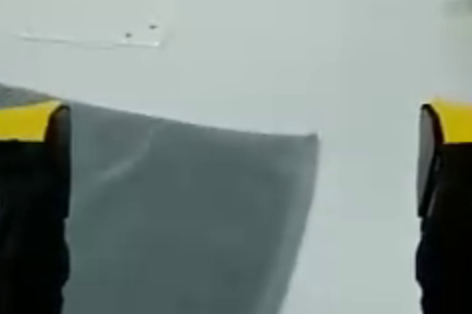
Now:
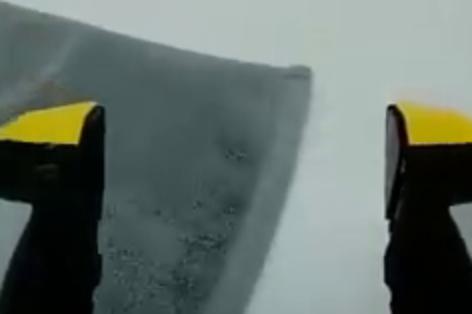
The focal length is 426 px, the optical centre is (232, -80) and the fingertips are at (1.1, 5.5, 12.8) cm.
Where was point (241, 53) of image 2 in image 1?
[266, 128]
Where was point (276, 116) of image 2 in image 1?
[293, 174]
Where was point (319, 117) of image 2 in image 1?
[325, 172]
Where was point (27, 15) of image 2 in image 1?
[109, 113]
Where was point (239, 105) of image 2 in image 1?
[264, 166]
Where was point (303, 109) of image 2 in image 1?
[313, 167]
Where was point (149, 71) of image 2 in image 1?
[200, 146]
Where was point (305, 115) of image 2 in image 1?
[315, 171]
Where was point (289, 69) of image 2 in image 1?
[302, 136]
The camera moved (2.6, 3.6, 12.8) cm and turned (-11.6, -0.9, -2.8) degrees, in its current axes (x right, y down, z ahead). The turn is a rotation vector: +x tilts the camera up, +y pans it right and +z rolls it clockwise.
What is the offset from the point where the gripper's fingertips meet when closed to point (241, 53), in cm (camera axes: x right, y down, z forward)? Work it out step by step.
Match in image 1: (266, 128)
Lens distortion: too large to triangulate
Depth by eye ≈ 22.1 cm
Right of the camera ≈ 0.5 cm
Down from the camera ≈ 7.1 cm
From the fingertips = (right, down, depth) − fingertips = (0.5, 7.1, 22.1) − (1.1, 5.5, 12.8) = (-0.6, 1.6, 9.3) cm
Between the fingers? no
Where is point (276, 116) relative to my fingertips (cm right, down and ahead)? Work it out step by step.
Match in image 1: (293, 174)
Lens distortion: too large to triangulate
Depth by eye ≈ 18.0 cm
Right of the camera ≈ 2.0 cm
Down from the camera ≈ 9.0 cm
From the fingertips = (right, down, depth) − fingertips = (2.0, 9.0, 18.0) − (1.1, 5.5, 12.8) = (0.9, 3.5, 5.2) cm
Between the fingers? no
